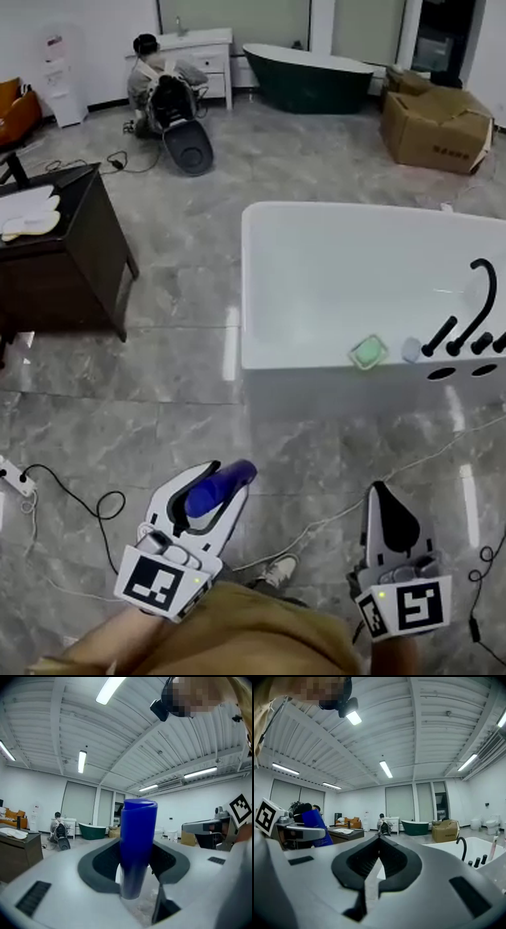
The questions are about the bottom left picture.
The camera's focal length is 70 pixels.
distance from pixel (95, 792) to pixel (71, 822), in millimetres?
Approx. 1914 mm.

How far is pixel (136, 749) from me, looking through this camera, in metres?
Approx. 1.783 m.

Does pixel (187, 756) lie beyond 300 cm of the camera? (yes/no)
No.

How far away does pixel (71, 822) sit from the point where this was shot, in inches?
Approx. 104.0 in.

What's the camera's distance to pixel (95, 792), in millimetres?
Approx. 3882 mm.

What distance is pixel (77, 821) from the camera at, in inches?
Approx. 127.3 in.

